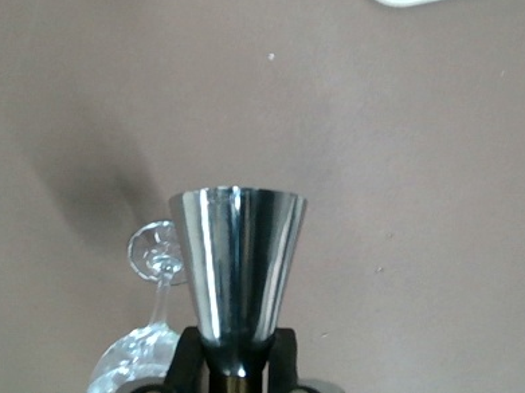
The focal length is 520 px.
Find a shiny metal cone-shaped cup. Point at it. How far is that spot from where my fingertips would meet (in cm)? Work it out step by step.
Where the fingertips would meet: at (237, 379), depth: about 16.4 cm
Shiny metal cone-shaped cup: at (236, 231), depth: about 13.4 cm
Forward = object depth - fingertip depth = 13.4 - 16.4 = -3.0 cm
Right of the fingertips: about 0.2 cm
Down from the fingertips: about -5.0 cm
Straight-line distance = sqrt(forward^2 + right^2 + down^2) = sqrt((-3.0)^2 + 0.2^2 + (-5.0)^2) = 5.8 cm
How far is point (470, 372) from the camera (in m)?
0.561
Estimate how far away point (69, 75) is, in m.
0.358
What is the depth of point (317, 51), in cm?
35.8
